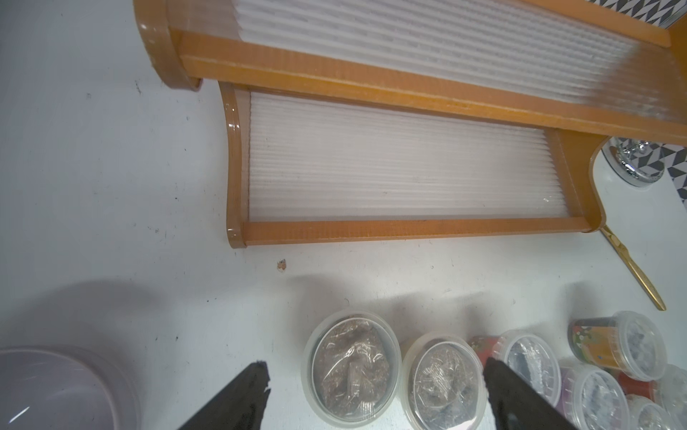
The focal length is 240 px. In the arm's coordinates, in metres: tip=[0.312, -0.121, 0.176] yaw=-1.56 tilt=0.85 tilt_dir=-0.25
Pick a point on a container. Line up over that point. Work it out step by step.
Container: at (351, 356)
Spot straight below the gripper: (327, 345)
Gap right in the picture ≈ 0.020 m
Gap up in the picture ≈ -0.008 m
Picture right, in the arm's axes = (cos(yaw), sin(yaw)) = (cos(-1.56), sin(-1.56)) = (0.011, -1.000)
Picture up, in the arm's axes = (-sin(yaw), cos(yaw)) = (1.000, 0.011)
Move = gap right · picture right + gap up · picture up = 0.020 · (0.011, -1.000) + (-0.008) · (1.000, 0.011) = (-0.008, -0.020) m
Goal = tip + move = (0.312, -0.121) + (-0.008, -0.020) = (0.304, -0.141) m
Length of the move = √((-0.008)² + (-0.020)²) = 0.022 m
Lined up before moving (within 0.02 m)? 0.022 ≥ 0.02, so no
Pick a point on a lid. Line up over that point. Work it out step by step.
Lid: at (638, 342)
Spot straight below the gripper: (327, 345)
Gap right in the picture ≈ 0.358 m
Gap up in the picture ≈ -0.004 m
Picture right, in the arm's axes = (cos(yaw), sin(yaw)) = (cos(-1.56), sin(-1.56)) = (0.011, -1.000)
Picture up, in the arm's axes = (-sin(yaw), cos(yaw)) = (1.000, 0.011)
Move = gap right · picture right + gap up · picture up = 0.358 · (0.011, -1.000) + (-0.004) · (1.000, 0.011) = (0.000, -0.358) m
Goal = tip + move = (0.312, -0.121) + (0.000, -0.358) = (0.312, -0.479) m
Length of the move = √(0.000² + (-0.358)²) = 0.358 m
Lined up before moving (within 0.02 m)? 0.358 ≥ 0.02, so no
